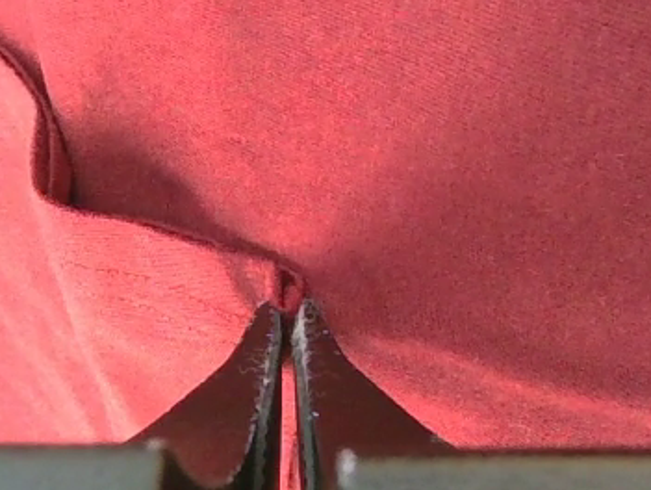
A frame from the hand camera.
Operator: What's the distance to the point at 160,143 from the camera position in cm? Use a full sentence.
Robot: In camera coordinates, the point at 160,143 has a depth of 14.5cm.
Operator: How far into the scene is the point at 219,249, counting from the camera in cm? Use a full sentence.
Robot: By my estimate, the point at 219,249 is 14.4cm from the camera.
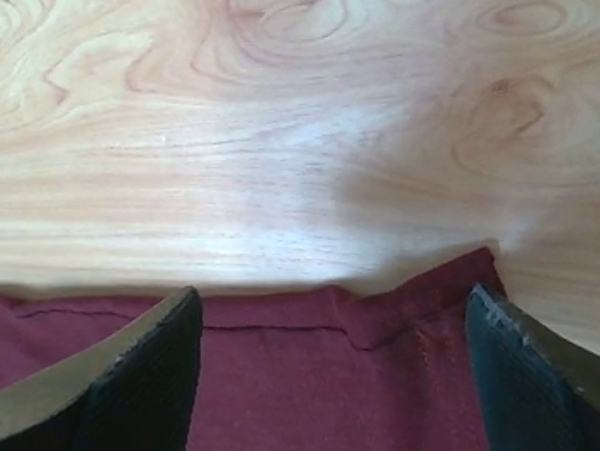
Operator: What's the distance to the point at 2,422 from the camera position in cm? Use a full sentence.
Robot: In camera coordinates, the point at 2,422 has a depth of 7.6cm.
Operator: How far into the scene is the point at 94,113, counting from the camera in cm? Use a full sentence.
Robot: By my estimate, the point at 94,113 is 19.3cm from the camera.
